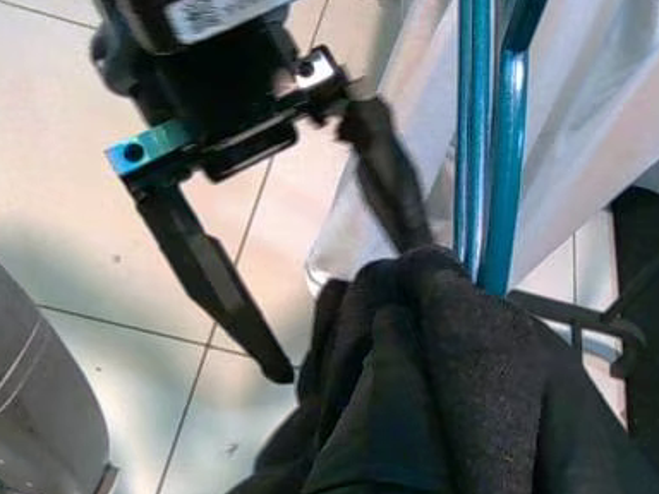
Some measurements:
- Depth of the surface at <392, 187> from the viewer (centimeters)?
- 24.3 centimeters, roughly.
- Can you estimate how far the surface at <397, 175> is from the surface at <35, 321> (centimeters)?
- Roughly 25.4 centimeters.
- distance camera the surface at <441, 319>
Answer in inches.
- Looks like 3.2 inches.
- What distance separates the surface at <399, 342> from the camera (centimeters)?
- Depth: 8.5 centimeters.
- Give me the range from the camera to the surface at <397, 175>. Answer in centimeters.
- I'd say 24.2 centimeters.
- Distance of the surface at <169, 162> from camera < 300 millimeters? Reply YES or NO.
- YES.
